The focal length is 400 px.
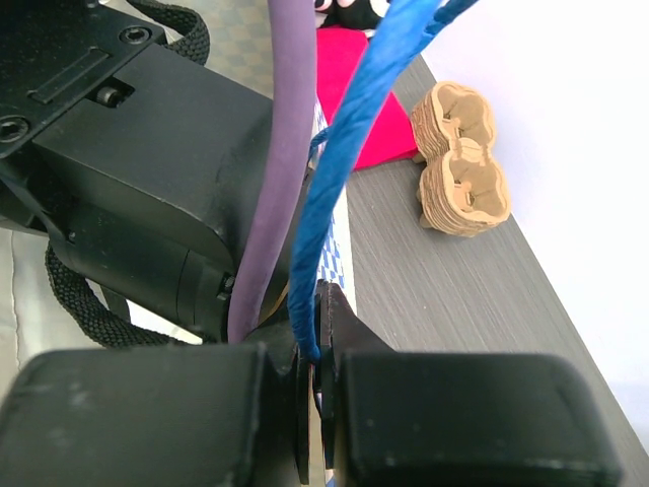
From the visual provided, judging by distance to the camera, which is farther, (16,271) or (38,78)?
(16,271)

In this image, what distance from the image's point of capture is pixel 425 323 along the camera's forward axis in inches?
20.97

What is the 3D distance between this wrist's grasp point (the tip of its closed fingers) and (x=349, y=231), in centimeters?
37.5

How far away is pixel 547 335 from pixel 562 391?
69.6cm

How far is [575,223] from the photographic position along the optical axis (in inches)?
23.75

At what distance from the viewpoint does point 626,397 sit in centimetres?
64.1

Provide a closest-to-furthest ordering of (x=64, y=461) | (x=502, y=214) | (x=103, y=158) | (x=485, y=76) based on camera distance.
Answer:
(x=64, y=461), (x=103, y=158), (x=502, y=214), (x=485, y=76)

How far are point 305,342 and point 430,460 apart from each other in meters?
0.06

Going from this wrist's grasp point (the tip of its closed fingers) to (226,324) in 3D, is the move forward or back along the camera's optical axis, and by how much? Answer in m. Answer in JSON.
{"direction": "back", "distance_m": 0.050}

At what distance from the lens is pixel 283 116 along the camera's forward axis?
0.259ft

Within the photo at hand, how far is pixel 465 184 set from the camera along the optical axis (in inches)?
22.32

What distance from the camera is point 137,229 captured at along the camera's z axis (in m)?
0.09

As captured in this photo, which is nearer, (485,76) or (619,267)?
(619,267)

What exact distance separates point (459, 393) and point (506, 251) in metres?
0.68

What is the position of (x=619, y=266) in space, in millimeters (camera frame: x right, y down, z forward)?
(430, 34, 576)

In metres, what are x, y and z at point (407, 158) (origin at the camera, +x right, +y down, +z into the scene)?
(0.125, -0.129, 0.610)

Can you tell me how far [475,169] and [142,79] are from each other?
0.53m

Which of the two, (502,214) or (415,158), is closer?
(502,214)

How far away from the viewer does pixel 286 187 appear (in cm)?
8.3

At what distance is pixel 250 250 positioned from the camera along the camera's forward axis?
0.266ft

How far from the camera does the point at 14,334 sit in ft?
1.12

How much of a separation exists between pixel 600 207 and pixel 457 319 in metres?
0.26

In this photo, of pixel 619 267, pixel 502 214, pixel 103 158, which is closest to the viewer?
pixel 103 158

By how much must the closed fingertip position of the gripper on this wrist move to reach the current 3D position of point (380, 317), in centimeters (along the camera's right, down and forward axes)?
(7.3, 7.6, 35.7)

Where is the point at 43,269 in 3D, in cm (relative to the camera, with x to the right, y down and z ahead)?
(-26.4, 2.5, 36.6)

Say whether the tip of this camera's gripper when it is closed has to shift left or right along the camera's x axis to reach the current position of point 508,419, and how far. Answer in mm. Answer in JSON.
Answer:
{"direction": "right", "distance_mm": 17}

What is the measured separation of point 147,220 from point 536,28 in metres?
0.64
